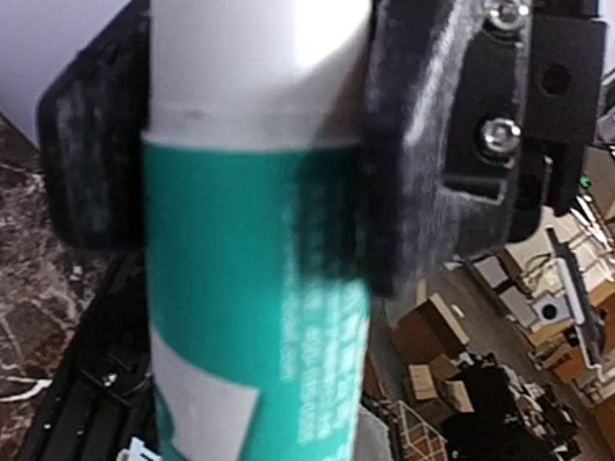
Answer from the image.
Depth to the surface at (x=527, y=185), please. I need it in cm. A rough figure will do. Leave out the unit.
12
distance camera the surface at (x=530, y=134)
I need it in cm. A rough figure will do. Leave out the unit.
12
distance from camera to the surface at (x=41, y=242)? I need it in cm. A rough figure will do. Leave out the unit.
51
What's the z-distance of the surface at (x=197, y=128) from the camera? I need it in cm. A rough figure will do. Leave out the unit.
5
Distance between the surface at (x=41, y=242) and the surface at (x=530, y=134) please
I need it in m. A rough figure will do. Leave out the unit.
0.50
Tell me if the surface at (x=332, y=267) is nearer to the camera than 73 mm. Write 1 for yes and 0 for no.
1
